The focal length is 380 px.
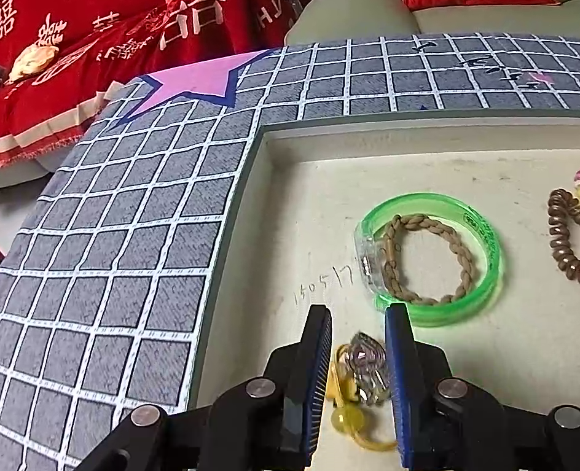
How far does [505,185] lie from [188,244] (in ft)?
0.69

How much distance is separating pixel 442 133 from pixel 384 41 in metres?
0.22

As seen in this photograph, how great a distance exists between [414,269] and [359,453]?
97 millimetres

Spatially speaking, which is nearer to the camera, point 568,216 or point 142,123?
point 568,216

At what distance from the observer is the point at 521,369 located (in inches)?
5.56

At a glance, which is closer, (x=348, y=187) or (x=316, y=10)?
(x=348, y=187)

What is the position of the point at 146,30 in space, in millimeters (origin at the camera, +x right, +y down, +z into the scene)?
(-437, -569, 919)

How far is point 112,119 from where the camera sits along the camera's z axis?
40.4cm

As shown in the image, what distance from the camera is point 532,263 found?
0.17m

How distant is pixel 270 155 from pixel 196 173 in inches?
2.74

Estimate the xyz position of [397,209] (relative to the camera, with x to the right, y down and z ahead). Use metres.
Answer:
(0.059, -0.014, 0.201)

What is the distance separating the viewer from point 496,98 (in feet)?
0.91

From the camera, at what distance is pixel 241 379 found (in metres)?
0.17

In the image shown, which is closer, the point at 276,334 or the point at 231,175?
the point at 276,334

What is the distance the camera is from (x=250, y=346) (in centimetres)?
18.3

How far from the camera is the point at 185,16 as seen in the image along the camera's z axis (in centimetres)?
72.9

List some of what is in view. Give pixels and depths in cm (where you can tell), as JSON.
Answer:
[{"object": "grey checked tablecloth", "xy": [109, 259], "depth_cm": 25.3}, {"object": "tan braided tie", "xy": [426, 221]}, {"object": "green bangle", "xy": [491, 250]}, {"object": "shallow cream tray", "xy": [257, 167], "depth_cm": 23.9}, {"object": "brown spiral tie", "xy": [561, 234]}]

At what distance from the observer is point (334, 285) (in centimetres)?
19.6
